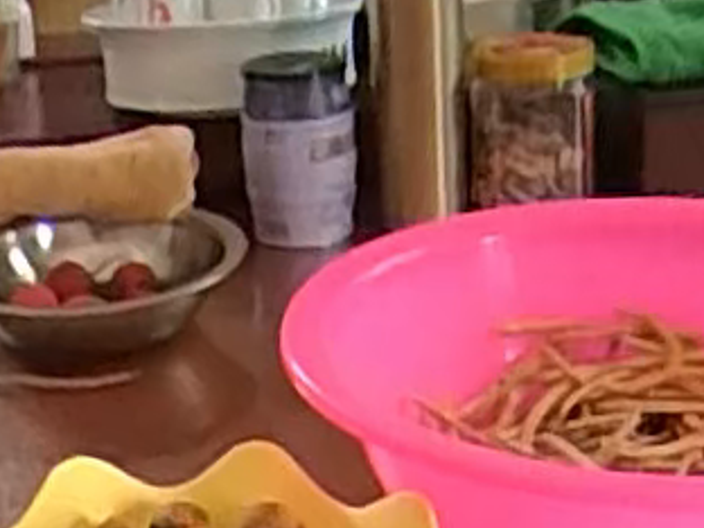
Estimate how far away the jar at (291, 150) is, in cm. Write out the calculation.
Endpoints: (294, 52), (303, 251)
Actual span ≈ 14.9 cm
Apparent span = √((303 − 294)² + (251 − 52)²) = 199 px
Focal length ≈ 1410 px
Depth = focal length × actual span ÷ apparent span = 1410 × 14.9 ÷ 199 = 105.6 cm
